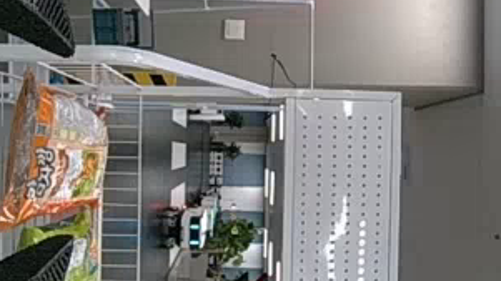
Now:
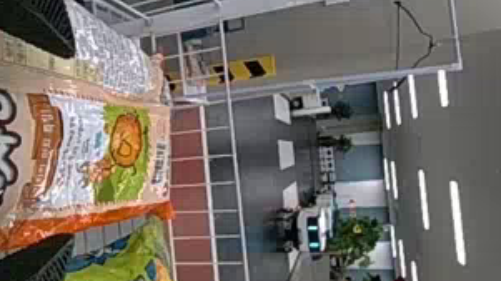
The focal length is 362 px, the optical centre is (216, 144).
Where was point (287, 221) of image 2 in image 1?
[171, 219]
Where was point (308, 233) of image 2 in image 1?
[190, 231]
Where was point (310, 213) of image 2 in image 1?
[194, 213]
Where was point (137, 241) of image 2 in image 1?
[80, 219]
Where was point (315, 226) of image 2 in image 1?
[197, 226]
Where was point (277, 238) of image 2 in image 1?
[160, 234]
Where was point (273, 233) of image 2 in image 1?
[157, 230]
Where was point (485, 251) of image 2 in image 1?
hidden
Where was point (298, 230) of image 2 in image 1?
[181, 228]
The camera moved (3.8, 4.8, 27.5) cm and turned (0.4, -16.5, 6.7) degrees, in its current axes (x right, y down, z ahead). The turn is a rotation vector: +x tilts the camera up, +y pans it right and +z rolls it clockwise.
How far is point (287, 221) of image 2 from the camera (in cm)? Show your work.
In image 1: (171, 219)
Lens distortion: small
Corrected for the turn = (171, 219) rotated by (-0.4, 16.5, -6.7) degrees = (285, 221)
Shift in x = 285 - 287 = -2 px, too small to triangulate
Depth by eye ≈ 595.2 cm
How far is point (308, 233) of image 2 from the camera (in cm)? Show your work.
In image 1: (190, 231)
Lens distortion: small
Corrected for the turn = (190, 231) rotated by (-0.4, 16.5, -6.7) degrees = (306, 232)
Shift in x = 306 - 308 = -2 px, too small to triangulate
Depth by eye ≈ 559.8 cm
